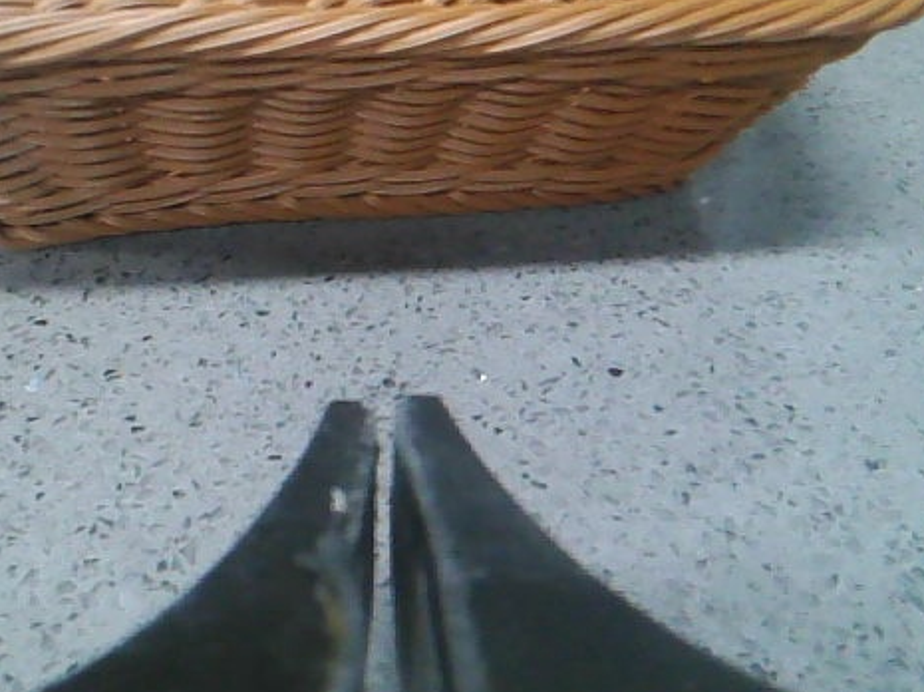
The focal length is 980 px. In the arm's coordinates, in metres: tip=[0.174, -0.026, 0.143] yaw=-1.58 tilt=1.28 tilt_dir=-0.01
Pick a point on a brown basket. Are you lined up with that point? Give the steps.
Brown basket: pixel (340, 18)
Going straight down, the gripper lands at: (365, 685)
Offset right in the picture ≈ -0.007 m
Offset up in the picture ≈ 0.086 m
Picture right, in the arm's axes = (cos(yaw), sin(yaw)) = (cos(-1.58), sin(-1.58)) = (-0.009, -1.000)
Picture up, in the arm's axes = (-sin(yaw), cos(yaw)) = (1.000, -0.009)
Move = offset right · picture right + offset up · picture up = -0.007 · (-0.009, -1.000) + 0.086 · (1.000, -0.009) = (0.086, 0.006) m
New position = tip + move = (0.174, -0.026) + (0.086, 0.006) = (0.260, -0.020) m
Length of the move = √(0.086² + 0.006²) = 0.086 m
Lined up (within 0.02 m)? 0.086 ≥ 0.02, so no
